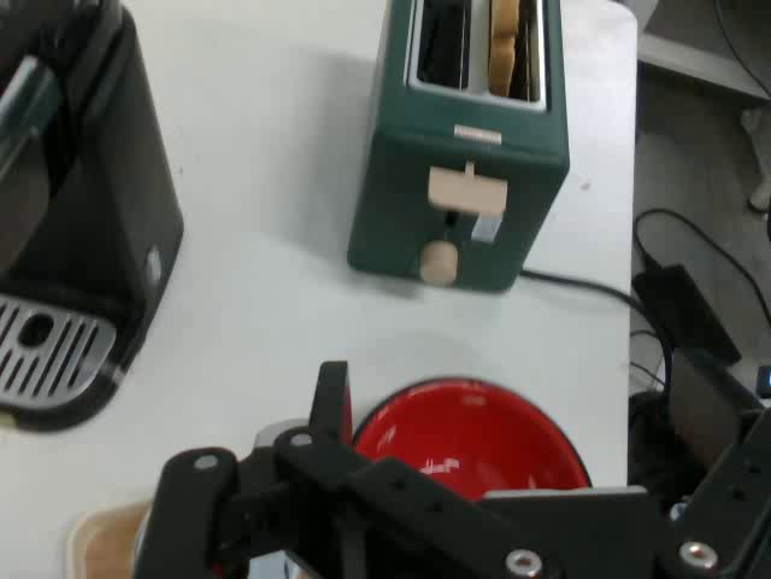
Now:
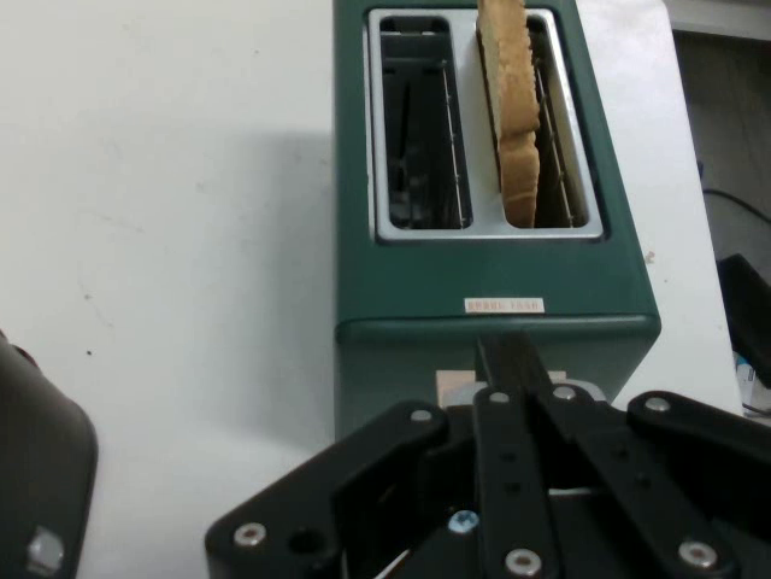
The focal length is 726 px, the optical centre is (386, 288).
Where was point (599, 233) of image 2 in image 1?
[543, 107]
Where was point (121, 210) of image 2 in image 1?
[211, 83]
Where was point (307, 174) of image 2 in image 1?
[350, 85]
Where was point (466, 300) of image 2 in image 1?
[456, 125]
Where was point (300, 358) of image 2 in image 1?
[328, 201]
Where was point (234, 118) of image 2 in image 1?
[301, 37]
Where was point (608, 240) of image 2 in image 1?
[548, 113]
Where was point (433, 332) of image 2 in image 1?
[433, 140]
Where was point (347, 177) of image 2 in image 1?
[393, 51]
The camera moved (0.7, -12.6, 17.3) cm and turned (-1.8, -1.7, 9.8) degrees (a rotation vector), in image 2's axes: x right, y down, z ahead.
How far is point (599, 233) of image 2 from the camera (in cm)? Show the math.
Same point in image 1: (543, 107)
Lens distortion: small
With the camera's turn undone = (543, 107) rotated by (1.8, 1.7, -9.8) degrees = (531, 55)
Shift in y = 55 - 233 = -178 px
Pixels from centre = 55 - 288 = -233 px
Depth = (focal length * move down - pixels from centre * move ahead) / shift = (726 * (-12.6) - (-233) * 17.3) / (-178) = (-9147.6 - (-4030.9)) / (-178) = -5116.7 / (-178) = 28.7 cm
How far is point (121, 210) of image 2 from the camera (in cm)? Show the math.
Same point in image 1: (211, 83)
Lens distortion: small
With the camera's turn undone = (211, 83) rotated by (1.8, 1.7, -9.8) degrees = (198, 91)
Shift in y = 91 - 210 = -119 px
Pixels from centre = 91 - 288 = -197 px
Depth = (focal length * move down - pixels from centre * move ahead) / shift = (726 * (-12.6) - (-197) * 17.3) / (-119) = (-9147.6 - (-3408.1)) / (-119) = -5739.5 / (-119) = 48.2 cm
